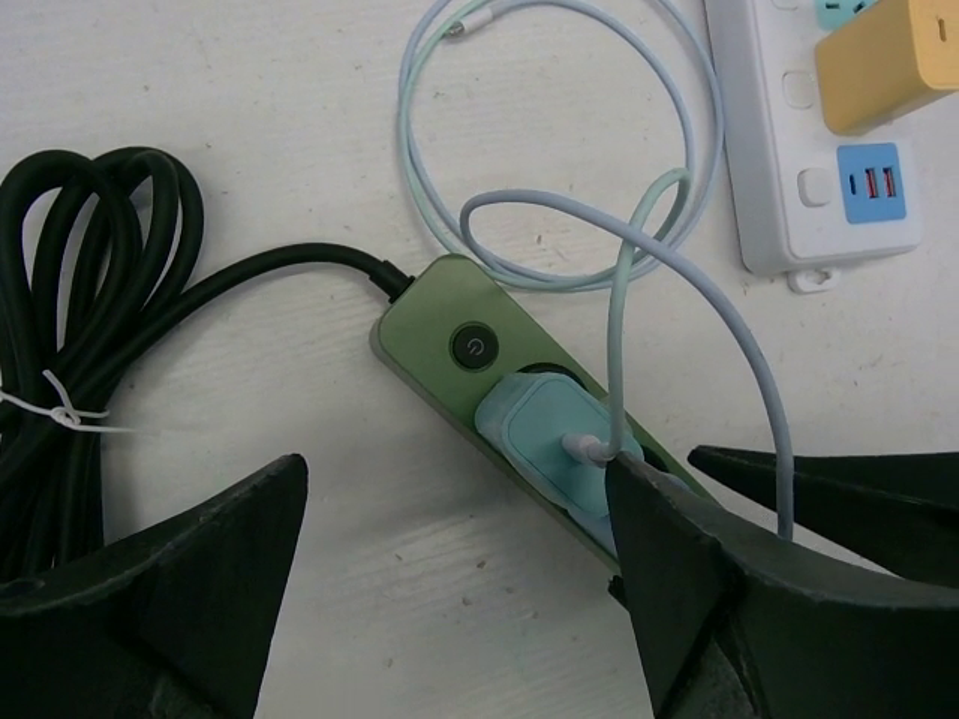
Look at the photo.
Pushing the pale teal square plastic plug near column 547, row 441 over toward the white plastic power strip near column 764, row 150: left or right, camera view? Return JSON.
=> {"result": "right"}
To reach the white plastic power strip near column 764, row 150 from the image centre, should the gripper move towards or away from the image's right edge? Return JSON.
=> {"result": "towards"}
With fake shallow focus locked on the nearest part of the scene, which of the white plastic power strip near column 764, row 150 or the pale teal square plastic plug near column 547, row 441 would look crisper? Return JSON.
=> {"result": "the pale teal square plastic plug"}
